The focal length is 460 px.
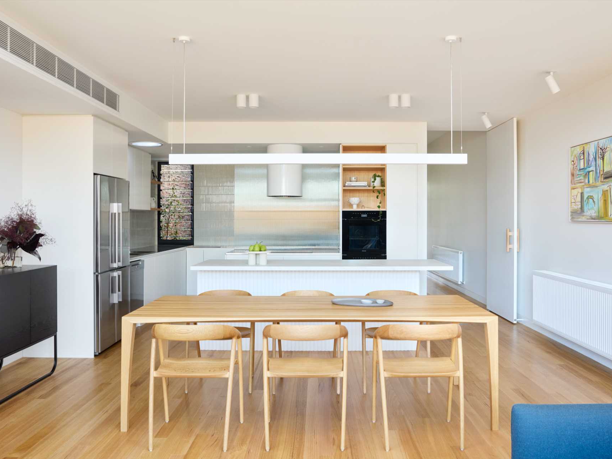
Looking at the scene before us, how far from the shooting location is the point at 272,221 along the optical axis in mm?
7436

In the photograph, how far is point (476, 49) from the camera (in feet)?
11.5

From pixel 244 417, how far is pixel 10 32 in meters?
2.91

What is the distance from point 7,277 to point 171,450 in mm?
1910

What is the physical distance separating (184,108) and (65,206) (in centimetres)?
148

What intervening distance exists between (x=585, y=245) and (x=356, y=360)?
2.50m

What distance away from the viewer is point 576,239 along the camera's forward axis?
4.68m

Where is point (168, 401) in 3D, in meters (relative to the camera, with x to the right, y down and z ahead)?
(-1.01, 1.26, 3.41)

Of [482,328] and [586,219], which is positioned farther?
[482,328]

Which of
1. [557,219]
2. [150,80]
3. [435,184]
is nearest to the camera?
[150,80]

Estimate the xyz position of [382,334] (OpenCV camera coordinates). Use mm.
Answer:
(452, 616, 2725)

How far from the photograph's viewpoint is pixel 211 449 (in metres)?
2.66

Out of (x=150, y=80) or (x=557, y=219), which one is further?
(x=557, y=219)

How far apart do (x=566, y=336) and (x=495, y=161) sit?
263 cm

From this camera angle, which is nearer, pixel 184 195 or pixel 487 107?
pixel 487 107

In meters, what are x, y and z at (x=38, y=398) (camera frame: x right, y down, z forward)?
(-1.98, 1.25, 3.44)

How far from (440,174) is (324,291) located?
19.8 feet

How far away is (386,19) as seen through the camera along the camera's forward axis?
2981 mm

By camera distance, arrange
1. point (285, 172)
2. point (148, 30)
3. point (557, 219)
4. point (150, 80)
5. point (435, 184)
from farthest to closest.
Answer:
point (435, 184) → point (285, 172) → point (557, 219) → point (150, 80) → point (148, 30)

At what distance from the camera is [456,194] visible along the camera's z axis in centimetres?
833

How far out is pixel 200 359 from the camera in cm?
300

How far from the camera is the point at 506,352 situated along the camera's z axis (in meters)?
4.64

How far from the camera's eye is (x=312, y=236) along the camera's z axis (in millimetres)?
7375
